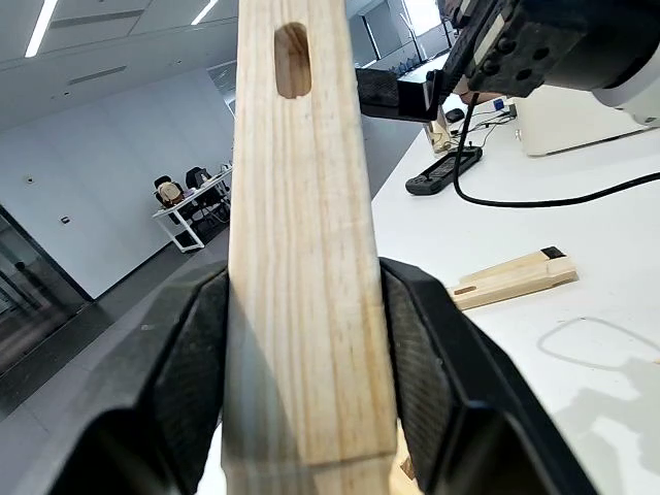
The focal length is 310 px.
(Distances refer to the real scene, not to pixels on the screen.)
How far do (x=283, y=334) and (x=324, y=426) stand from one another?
0.02 m

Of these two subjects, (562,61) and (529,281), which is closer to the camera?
(562,61)

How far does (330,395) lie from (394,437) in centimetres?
1.7

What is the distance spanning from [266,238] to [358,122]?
4.7cm

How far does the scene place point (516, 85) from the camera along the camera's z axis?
139 mm

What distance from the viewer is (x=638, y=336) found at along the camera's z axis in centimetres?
31.9

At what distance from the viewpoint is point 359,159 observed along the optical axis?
94 millimetres

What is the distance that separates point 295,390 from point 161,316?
0.113 feet

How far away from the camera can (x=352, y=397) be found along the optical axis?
0.240 feet

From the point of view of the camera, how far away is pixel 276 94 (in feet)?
0.33

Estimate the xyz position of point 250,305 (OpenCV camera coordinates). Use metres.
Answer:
(-0.020, 0.012, 0.081)

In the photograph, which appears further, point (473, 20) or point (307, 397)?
point (473, 20)

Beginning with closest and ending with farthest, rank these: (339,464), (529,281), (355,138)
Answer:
(339,464) → (355,138) → (529,281)

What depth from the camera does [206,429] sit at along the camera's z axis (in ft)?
0.23

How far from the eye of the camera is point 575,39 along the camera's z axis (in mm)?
124

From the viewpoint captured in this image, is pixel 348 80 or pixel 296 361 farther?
pixel 348 80

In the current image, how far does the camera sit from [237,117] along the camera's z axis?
0.10 meters

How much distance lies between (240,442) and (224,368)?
0.02 meters

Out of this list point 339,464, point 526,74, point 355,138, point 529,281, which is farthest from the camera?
point 529,281

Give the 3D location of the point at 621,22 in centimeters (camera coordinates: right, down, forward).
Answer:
(12.9, -10.3, 13.1)

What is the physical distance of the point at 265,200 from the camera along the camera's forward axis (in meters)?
0.09

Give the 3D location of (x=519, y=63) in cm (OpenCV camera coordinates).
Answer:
(8.2, -8.2, 13.2)
